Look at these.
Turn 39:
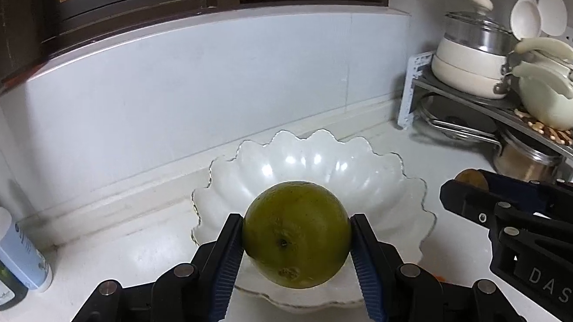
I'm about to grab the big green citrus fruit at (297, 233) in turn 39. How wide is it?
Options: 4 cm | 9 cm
4 cm
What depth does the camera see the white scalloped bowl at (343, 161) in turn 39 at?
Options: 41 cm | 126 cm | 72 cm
41 cm
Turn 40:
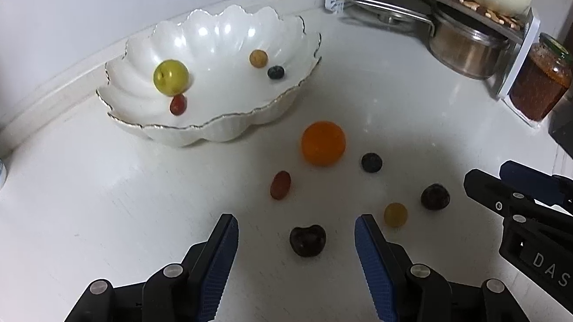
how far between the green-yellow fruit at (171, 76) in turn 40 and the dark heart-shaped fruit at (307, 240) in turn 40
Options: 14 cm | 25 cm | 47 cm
25 cm
